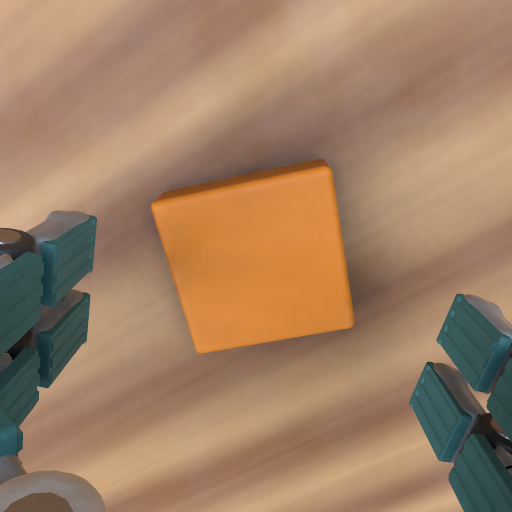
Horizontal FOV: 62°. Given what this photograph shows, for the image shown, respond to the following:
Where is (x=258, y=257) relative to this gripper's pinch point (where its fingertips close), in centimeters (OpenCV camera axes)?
(-0.2, -2.0, 1.9)

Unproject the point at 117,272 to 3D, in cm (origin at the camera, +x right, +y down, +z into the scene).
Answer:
(-6.3, 0.7, 19.2)

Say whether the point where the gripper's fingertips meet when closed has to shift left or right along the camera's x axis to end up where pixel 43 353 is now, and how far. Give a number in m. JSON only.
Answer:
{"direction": "left", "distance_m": 0.064}

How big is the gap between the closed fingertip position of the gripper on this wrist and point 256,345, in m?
0.062

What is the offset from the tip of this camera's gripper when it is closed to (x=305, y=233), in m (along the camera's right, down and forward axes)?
(0.016, -0.030, 0.015)

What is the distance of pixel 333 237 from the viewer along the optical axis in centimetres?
16.2

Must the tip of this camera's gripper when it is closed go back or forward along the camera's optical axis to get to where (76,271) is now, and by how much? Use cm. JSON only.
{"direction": "back", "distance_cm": 2.0}

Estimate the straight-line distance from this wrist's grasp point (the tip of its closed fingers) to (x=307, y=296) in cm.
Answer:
3.1

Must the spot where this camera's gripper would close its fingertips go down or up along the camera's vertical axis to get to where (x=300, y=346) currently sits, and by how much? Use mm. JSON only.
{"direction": "down", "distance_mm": 23}

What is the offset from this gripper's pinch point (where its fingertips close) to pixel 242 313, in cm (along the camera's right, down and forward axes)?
(-0.9, 0.3, 2.8)

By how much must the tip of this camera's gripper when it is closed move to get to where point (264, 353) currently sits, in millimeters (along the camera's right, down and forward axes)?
(1, 26, 59)

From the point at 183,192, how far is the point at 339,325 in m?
0.084

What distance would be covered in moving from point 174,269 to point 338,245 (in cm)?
6.5

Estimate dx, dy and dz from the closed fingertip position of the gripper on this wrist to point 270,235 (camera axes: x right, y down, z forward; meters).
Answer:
(0.002, -0.029, 0.015)

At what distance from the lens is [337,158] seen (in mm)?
171

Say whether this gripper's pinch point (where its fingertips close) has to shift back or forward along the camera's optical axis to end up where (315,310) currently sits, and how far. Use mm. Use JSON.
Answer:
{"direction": "forward", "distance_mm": 27}

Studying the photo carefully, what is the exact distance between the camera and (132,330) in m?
0.203

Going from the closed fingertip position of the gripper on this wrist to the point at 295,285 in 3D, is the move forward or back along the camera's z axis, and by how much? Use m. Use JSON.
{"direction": "forward", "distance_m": 0.023}

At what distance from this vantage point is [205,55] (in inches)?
6.22

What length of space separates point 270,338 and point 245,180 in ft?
0.221
